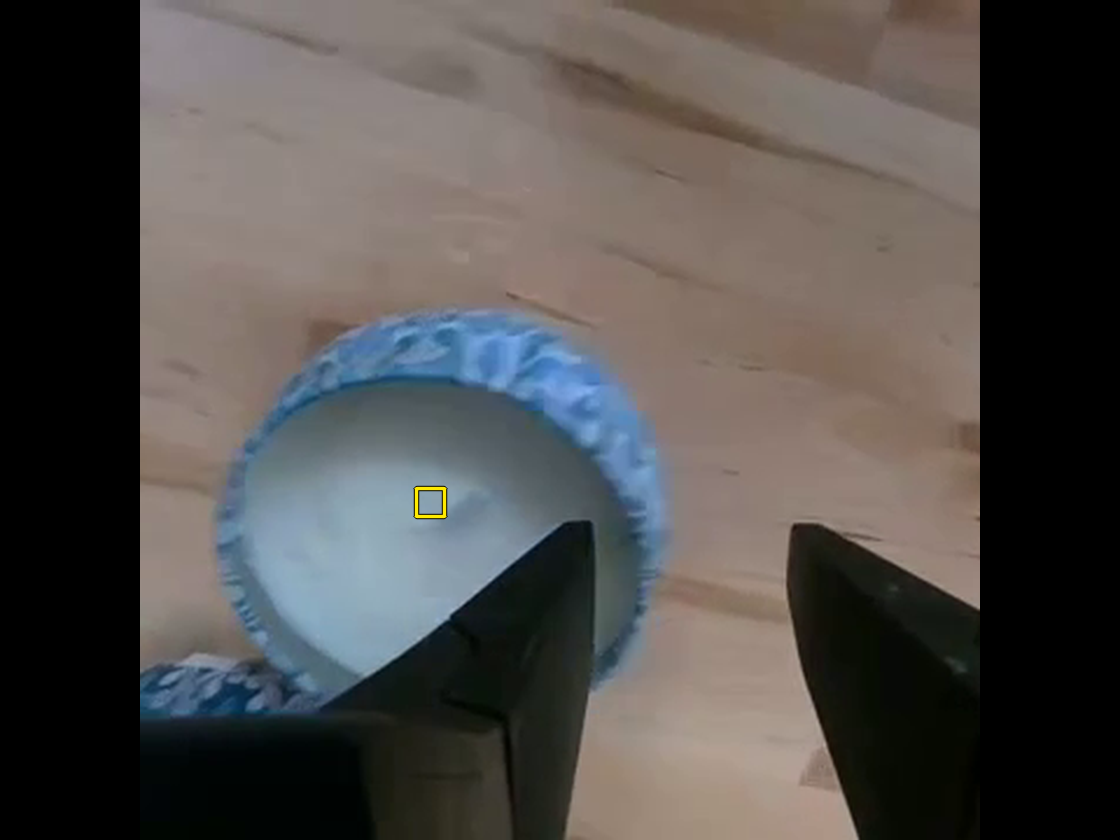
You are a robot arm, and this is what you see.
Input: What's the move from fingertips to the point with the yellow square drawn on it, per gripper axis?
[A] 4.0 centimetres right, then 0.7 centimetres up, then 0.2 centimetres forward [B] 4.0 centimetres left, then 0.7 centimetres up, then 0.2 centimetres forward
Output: B
